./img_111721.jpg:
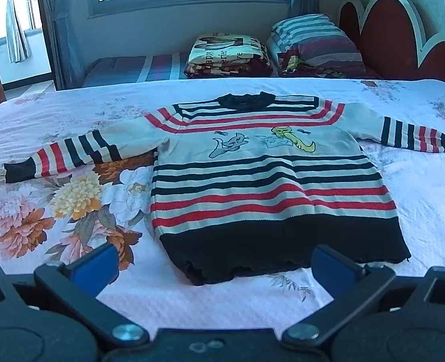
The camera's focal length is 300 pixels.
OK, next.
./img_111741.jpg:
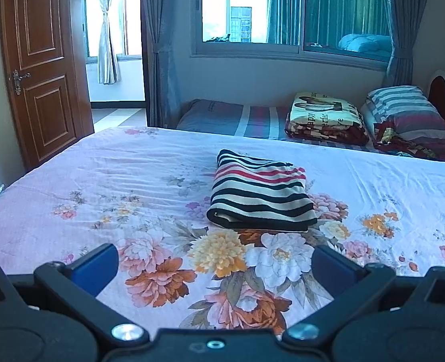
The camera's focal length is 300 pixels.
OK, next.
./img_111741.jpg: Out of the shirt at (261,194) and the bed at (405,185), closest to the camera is the shirt.
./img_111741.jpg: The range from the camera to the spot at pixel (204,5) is 2.136 meters.
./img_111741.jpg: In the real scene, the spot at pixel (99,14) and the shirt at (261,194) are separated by 4.327 meters, point to point.
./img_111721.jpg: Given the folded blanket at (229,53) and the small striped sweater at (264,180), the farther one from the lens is the folded blanket.
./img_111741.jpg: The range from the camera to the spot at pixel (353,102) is 2.177 meters.
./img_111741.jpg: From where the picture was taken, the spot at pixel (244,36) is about 2.353 meters away.
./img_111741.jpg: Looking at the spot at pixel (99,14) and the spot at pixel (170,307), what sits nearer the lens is the spot at pixel (170,307).
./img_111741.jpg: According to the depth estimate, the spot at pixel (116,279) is 0.456 meters from the camera.
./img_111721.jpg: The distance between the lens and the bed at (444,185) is 0.515 meters.
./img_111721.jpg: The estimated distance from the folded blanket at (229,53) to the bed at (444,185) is 1.426 meters.
